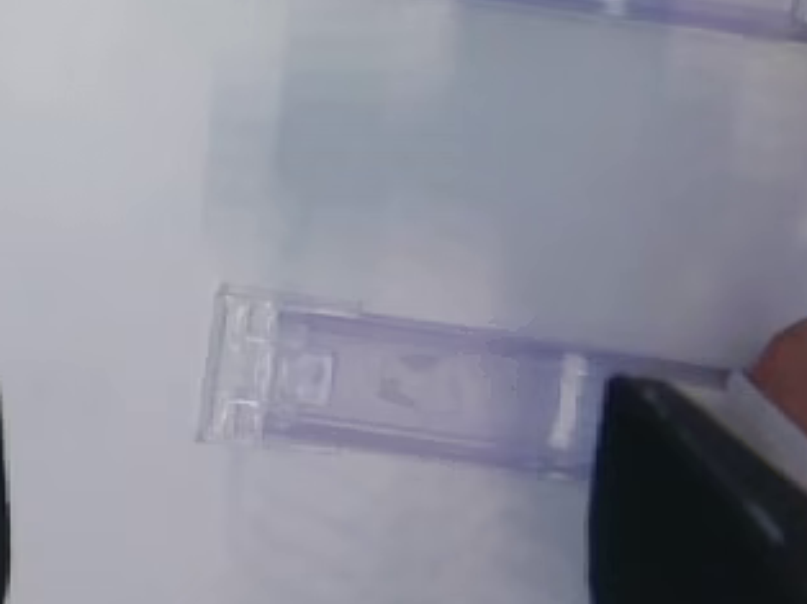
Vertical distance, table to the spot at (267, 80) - 0.0 cm
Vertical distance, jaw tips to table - 18.3 cm
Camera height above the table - 29.8 cm
